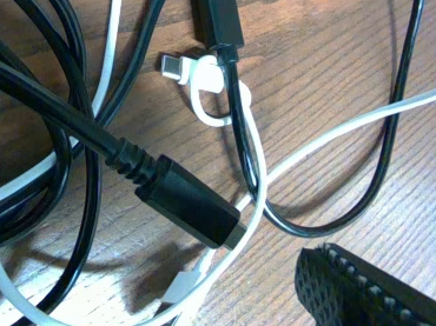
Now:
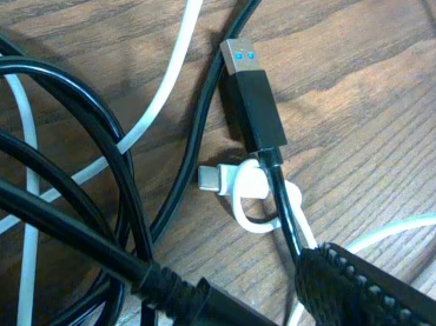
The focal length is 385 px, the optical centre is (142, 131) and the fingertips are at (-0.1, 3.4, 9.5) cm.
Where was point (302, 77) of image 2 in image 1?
out of view
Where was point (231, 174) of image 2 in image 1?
[191, 67]
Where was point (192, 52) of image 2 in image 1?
out of view
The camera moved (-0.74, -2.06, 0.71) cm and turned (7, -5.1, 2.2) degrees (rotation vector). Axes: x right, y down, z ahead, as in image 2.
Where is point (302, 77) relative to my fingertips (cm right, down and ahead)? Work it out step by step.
In image 1: out of view, so can't triangulate
Depth by eye: about 15.2 cm
Right of the camera = (x - centre x) * depth / focal length = (302 - 142) * 15.2 / 385 = 6.3 cm
Down from the camera = (y - centre y) * depth / focal length = (77 - 131) * 15.2 / 385 = -2.1 cm
Offset = (right, down, depth) - fingertips = (6.3, -2.1, 15.2) - (-0.1, 3.4, 9.5) = (6.4, -5.5, 5.7) cm
Between the fingers? no
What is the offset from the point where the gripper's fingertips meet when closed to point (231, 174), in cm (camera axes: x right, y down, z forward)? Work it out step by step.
In image 1: (191, 67)
Lens distortion: small
Without the rotation = (191, 67) rotated by (-7, 5.1, -2.2) degrees = (224, 112)
Disparity in y = 112 - 174 = -62 px
Pixels from centre = 112 - 131 = -19 px
Depth = (focal length * move down - pixels from centre * move ahead) / disparity = (385 * (-2.06) - (-19) * 0.71) / (-62) = (-793.1 - (-13.49)) / (-62) = -779.61 / (-62) = 12.6 cm
Right of the camera = (x - centre x) * depth / focal length = (231 - 142) * 12.6 / 385 = 2.9 cm
Down from the camera = (y - centre y) * depth / focal length = (174 - 131) * 12.6 / 385 = 1.4 cm
Offset = (right, down, depth) - fingertips = (2.9, 1.4, 12.6) - (-0.1, 3.4, 9.5) = (3.0, -2.0, 3.1) cm
Between the fingers? no
